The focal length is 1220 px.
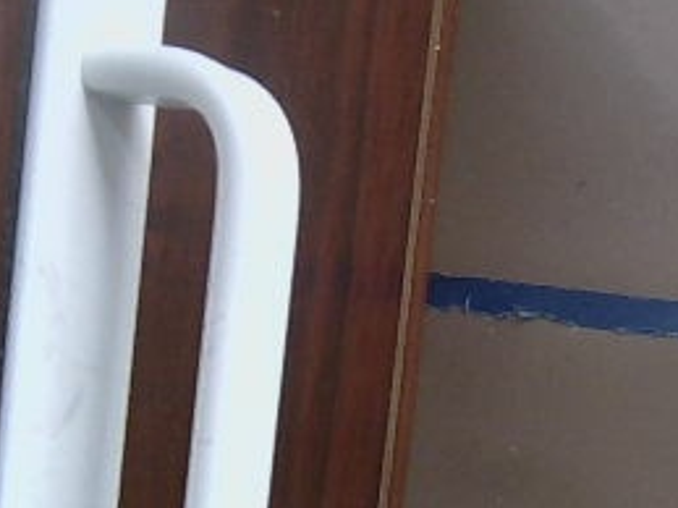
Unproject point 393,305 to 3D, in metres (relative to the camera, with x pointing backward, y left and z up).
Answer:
(-0.317, -0.014, -0.013)

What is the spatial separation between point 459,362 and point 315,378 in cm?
6.5

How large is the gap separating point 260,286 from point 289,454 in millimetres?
102

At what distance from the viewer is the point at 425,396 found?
33.4cm

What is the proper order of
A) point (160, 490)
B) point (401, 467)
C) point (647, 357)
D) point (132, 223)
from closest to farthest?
point (132, 223) < point (160, 490) < point (647, 357) < point (401, 467)

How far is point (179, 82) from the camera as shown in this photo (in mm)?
178

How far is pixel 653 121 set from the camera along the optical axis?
1.033ft

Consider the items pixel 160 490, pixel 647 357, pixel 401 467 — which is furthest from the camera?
pixel 401 467

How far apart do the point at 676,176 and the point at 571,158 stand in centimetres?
2.8

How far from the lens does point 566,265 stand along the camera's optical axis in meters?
0.321

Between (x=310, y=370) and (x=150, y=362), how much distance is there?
6.5cm

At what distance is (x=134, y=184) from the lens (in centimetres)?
20.0

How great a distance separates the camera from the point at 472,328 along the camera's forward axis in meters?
0.330

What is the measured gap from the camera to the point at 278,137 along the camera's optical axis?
0.589 feet

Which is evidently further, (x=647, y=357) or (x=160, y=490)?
(x=647, y=357)

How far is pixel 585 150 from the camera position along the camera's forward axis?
32.2 cm

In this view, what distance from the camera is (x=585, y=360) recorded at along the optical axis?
1.037 ft

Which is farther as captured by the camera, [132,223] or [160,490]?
[160,490]

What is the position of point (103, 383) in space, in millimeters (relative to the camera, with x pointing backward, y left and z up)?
(-195, 37, -21)

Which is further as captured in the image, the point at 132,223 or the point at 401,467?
the point at 401,467

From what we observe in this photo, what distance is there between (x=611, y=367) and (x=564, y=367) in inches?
0.50

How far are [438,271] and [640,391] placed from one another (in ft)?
0.213

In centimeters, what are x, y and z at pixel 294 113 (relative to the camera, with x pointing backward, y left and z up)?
(-25.7, 0.9, 2.8)
